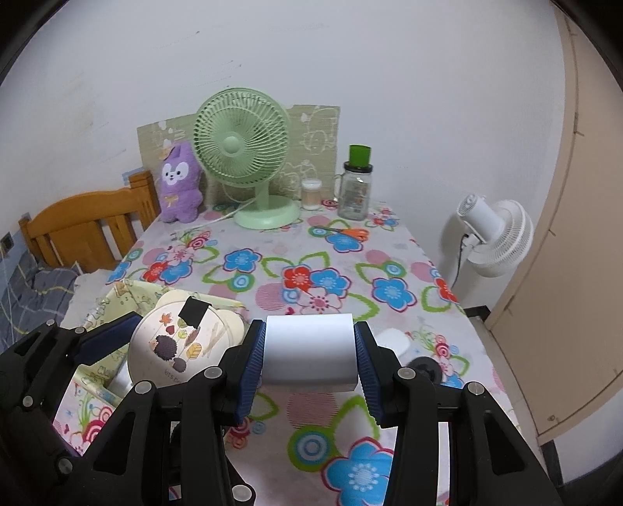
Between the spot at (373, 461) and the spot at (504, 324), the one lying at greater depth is the spot at (504, 324).
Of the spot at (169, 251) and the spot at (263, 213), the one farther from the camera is the spot at (263, 213).
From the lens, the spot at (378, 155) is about 638 mm away.
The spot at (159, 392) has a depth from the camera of 67 mm.
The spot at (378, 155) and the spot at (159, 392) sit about 731 mm from each other.
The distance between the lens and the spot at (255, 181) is 479 mm.
